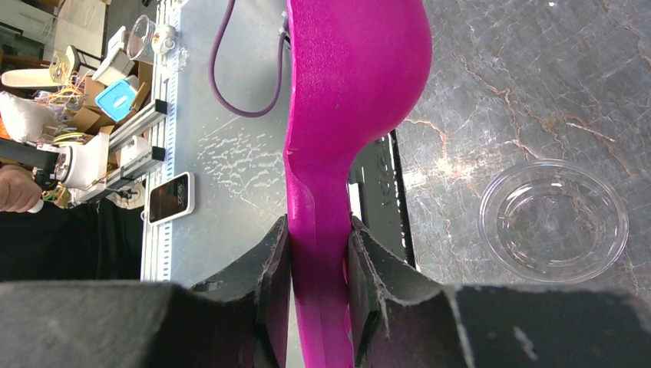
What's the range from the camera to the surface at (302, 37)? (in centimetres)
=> 8.4
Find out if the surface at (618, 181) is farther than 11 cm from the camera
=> yep
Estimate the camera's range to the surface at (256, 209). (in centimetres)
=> 48.1
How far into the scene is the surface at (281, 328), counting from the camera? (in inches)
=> 3.7
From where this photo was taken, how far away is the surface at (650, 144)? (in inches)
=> 9.2
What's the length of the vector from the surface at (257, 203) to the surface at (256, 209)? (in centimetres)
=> 0.9
